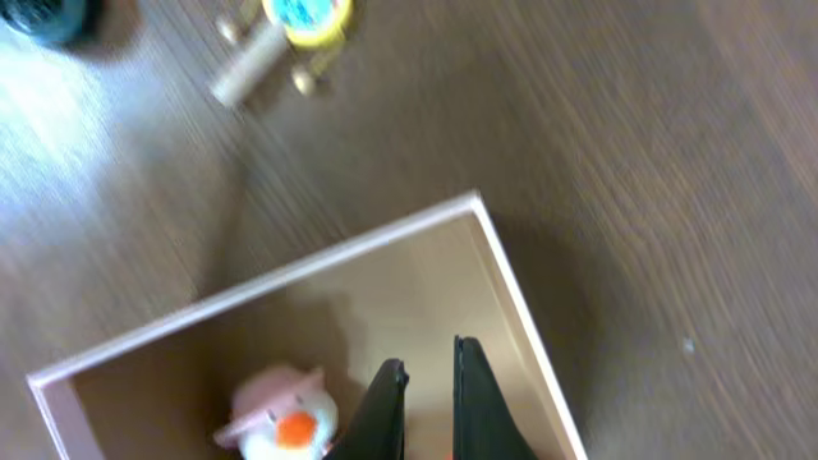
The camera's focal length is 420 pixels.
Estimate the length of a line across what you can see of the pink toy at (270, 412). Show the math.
True size ~ 5.6 cm
Edge pixels: (233, 412), (336, 412)
Size in the image = 336 - 233 = 103 px
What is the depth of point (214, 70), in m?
0.255
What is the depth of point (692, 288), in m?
0.237
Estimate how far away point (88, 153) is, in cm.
26.3
